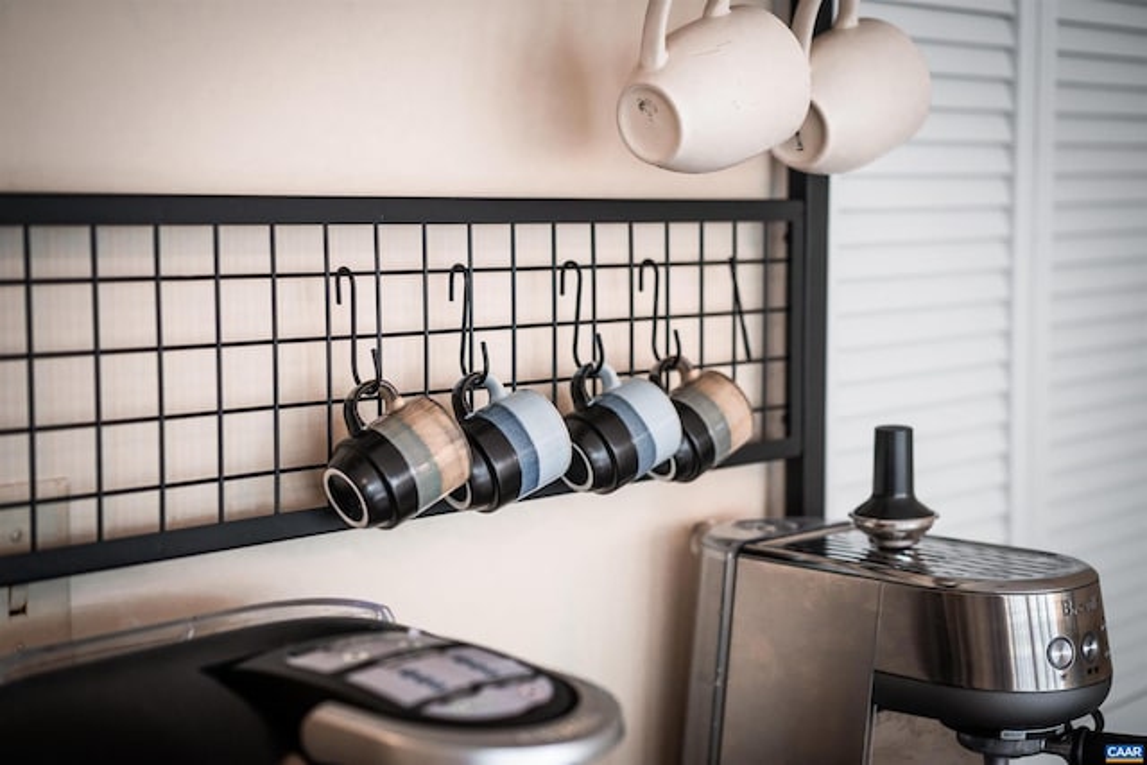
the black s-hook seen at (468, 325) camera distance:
123.0 centimetres.
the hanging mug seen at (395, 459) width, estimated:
6.7 centimetres.
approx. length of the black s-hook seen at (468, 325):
6.5 centimetres.
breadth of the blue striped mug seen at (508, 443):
6.6 centimetres.
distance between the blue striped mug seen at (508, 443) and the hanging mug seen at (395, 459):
7.7 centimetres.
